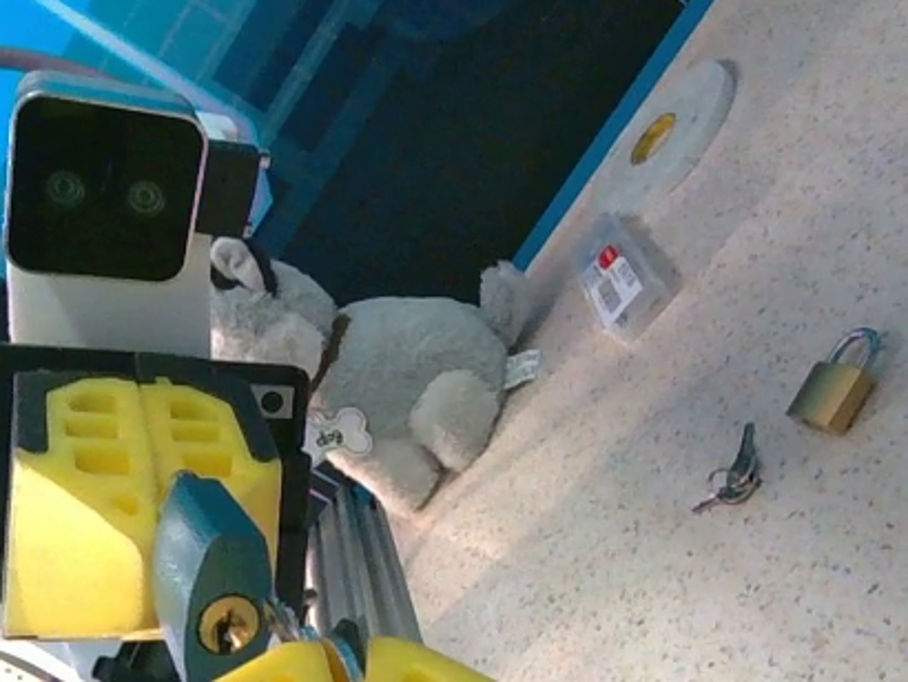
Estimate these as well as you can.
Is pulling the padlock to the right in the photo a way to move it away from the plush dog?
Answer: yes
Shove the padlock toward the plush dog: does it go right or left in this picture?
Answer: left
